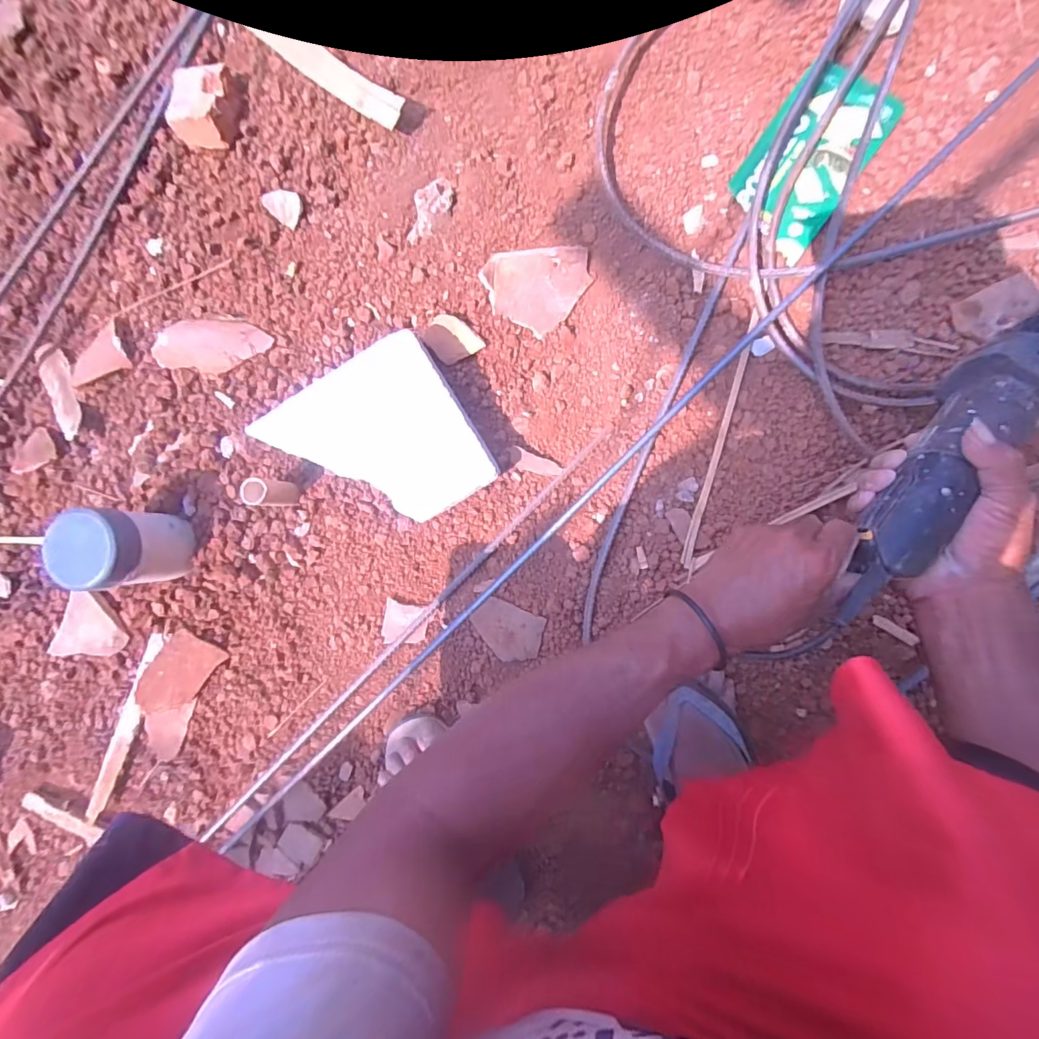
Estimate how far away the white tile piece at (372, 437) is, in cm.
54.4
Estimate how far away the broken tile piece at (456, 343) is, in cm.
59.4
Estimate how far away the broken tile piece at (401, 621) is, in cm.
61.9
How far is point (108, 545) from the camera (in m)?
0.53
